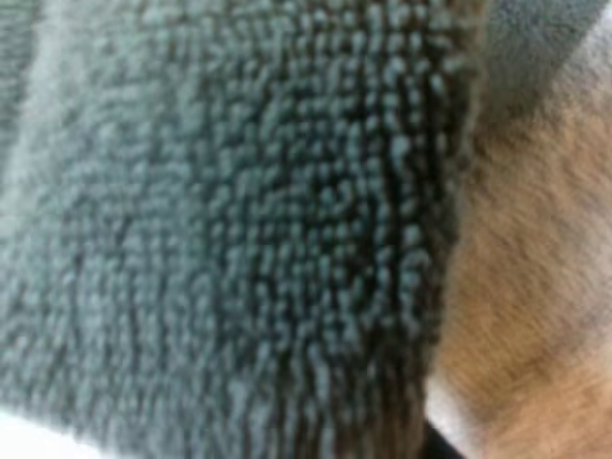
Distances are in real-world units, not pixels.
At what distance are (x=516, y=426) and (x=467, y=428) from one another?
1.2cm

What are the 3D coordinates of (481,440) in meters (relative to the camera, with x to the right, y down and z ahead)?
(0.040, 0.050, 0.146)

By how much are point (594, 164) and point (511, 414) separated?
62 millimetres

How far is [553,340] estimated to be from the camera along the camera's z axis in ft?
0.45

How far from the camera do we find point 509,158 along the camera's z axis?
0.13m

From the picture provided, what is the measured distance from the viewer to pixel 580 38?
0.12 m

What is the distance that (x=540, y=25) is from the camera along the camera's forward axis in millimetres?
126

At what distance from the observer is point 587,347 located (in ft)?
0.44

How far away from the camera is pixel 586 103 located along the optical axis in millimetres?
126

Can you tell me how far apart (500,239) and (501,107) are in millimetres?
30

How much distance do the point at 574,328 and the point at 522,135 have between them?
46mm

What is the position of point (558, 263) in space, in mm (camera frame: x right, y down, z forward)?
(55, 5, 133)

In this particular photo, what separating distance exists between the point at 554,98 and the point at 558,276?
4.0 centimetres

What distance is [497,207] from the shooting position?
0.14 m

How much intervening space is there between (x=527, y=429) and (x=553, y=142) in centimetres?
6.8

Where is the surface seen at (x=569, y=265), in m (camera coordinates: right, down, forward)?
(0.057, 0.006, 0.133)

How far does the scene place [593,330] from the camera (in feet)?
0.44

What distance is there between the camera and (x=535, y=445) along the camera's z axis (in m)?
0.14
